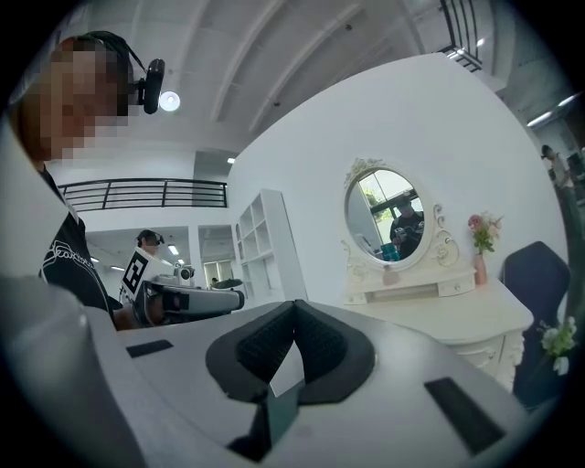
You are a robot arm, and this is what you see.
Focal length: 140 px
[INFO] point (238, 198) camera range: 2.52 m
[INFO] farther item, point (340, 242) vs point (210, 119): Point (210, 119)
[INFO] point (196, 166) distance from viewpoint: 3.48 m
